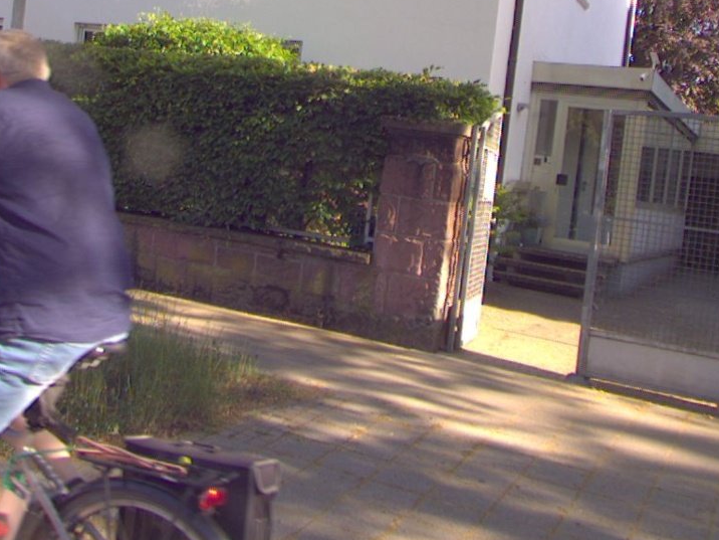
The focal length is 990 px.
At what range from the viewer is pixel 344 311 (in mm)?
8347

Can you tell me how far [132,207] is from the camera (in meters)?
2.39

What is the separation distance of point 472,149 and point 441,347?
1556 mm

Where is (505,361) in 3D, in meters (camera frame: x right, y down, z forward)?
(1.16, 0.69, 8.27)

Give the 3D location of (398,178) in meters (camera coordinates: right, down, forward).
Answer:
(0.31, -0.73, 8.10)

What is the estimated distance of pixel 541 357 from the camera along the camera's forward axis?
8740 mm

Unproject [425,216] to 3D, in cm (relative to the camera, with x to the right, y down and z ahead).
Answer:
(51, -42, 802)

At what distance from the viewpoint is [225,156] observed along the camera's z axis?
8646 millimetres

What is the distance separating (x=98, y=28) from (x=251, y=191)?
8.09 metres

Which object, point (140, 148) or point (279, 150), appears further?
point (279, 150)

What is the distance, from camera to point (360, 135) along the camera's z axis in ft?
26.9

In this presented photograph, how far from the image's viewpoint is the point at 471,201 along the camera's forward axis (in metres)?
8.10

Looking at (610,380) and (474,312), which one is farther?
(474,312)

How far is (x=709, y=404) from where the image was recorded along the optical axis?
300 inches

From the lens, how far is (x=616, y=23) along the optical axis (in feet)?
66.3

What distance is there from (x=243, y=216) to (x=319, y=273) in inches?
34.9

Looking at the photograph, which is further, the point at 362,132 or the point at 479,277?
the point at 479,277

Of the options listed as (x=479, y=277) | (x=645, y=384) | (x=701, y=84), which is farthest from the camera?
(x=701, y=84)

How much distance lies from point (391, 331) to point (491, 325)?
2170mm

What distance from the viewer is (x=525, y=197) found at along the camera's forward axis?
14988 mm

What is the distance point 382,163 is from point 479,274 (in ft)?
4.53

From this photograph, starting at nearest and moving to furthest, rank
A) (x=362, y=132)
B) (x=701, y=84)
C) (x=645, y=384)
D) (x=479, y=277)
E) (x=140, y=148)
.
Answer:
(x=140, y=148) → (x=645, y=384) → (x=362, y=132) → (x=479, y=277) → (x=701, y=84)

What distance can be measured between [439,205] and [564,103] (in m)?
7.35
